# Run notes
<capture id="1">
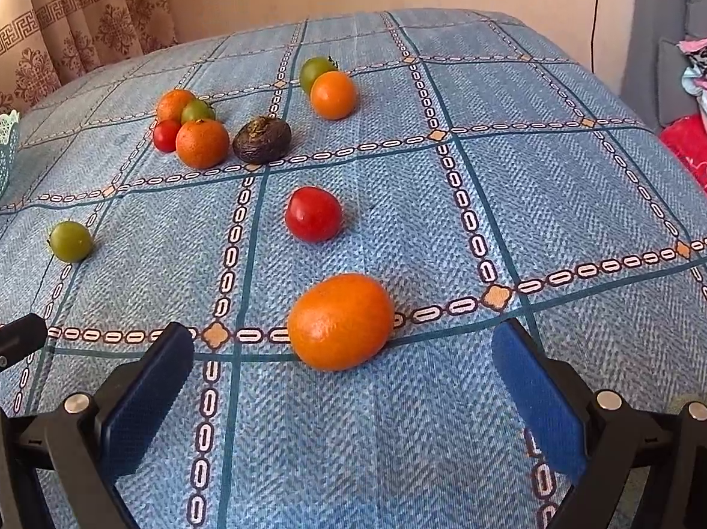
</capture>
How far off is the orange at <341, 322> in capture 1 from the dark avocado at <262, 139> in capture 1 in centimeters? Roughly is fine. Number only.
15
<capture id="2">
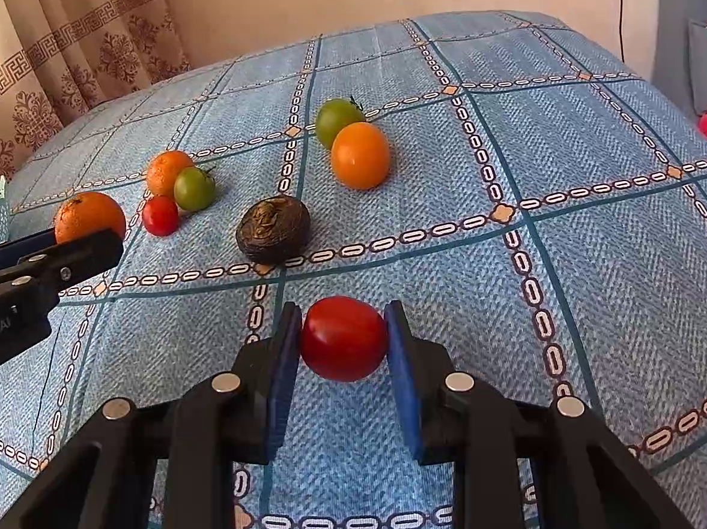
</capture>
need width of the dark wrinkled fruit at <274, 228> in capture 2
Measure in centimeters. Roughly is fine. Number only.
4
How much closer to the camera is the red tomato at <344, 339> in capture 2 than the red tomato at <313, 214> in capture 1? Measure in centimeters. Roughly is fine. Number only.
7
